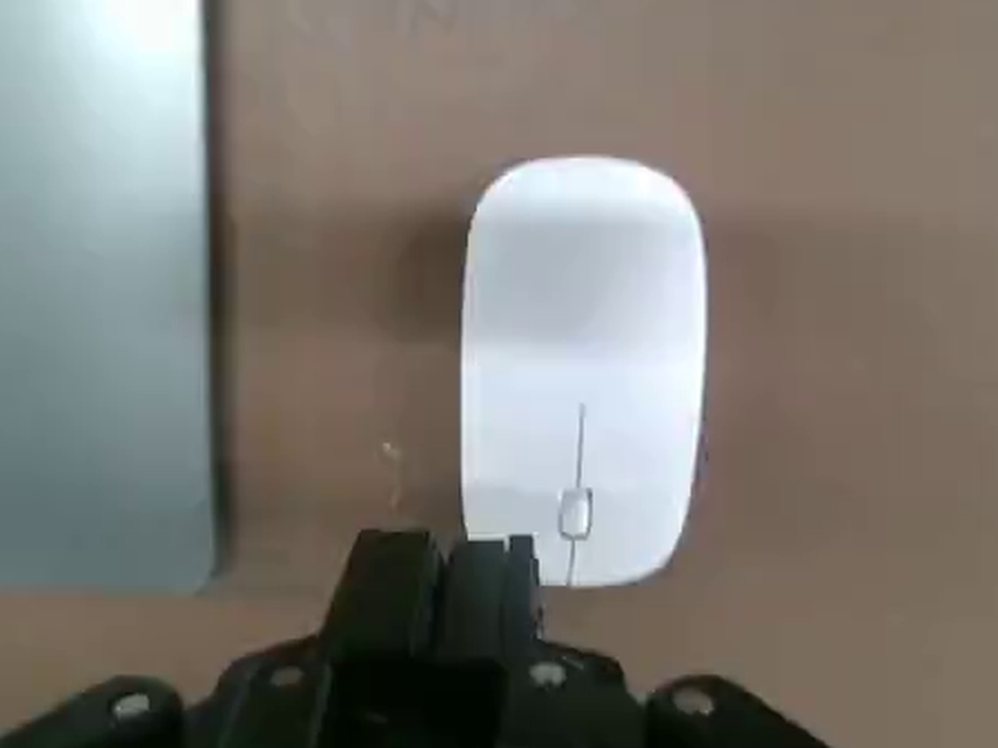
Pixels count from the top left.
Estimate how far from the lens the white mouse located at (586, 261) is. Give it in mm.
approximately 208 millimetres

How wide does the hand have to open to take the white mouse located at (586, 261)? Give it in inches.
approximately 2.4 inches

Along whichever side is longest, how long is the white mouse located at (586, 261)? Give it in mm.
approximately 110 millimetres

